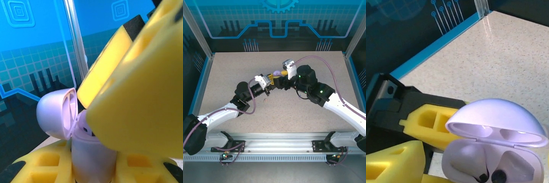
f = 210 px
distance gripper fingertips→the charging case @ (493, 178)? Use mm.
Around 20 mm to the charging case @ (493, 178).
